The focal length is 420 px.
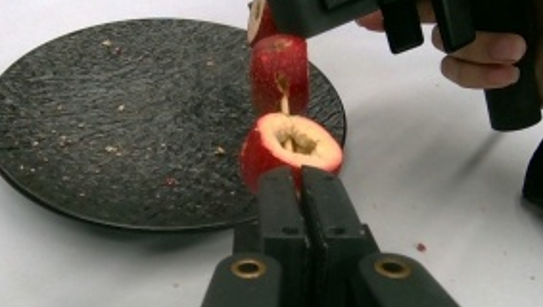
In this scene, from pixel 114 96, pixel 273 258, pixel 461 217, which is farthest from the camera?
pixel 114 96

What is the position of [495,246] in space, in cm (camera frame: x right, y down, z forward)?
(12.2, 5.1, 22.8)

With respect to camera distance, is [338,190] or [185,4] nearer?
[338,190]

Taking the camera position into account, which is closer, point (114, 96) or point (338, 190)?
point (338, 190)

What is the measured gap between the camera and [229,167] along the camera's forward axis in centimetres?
23.0

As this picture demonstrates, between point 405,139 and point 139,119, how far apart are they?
0.584 feet

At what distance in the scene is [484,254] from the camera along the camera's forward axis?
223 millimetres

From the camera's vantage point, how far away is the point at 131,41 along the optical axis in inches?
12.02

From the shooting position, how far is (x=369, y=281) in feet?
0.218

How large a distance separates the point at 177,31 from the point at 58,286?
0.696 feet

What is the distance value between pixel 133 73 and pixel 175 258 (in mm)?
147

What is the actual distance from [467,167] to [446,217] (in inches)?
2.09

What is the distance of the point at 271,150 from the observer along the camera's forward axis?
0.354ft

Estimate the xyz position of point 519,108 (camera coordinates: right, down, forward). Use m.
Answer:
(0.124, -0.022, 0.215)

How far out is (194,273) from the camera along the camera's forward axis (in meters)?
0.190

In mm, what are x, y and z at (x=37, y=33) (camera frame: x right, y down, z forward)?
(-188, -96, 331)

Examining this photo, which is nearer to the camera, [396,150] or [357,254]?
[357,254]

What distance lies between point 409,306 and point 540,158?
0.245 meters

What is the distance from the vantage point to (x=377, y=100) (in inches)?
12.77

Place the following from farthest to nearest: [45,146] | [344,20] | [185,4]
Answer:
[185,4], [45,146], [344,20]

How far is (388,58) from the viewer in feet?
1.242

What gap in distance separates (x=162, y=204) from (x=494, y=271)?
17.2 cm

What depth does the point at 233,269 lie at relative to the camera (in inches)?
2.73
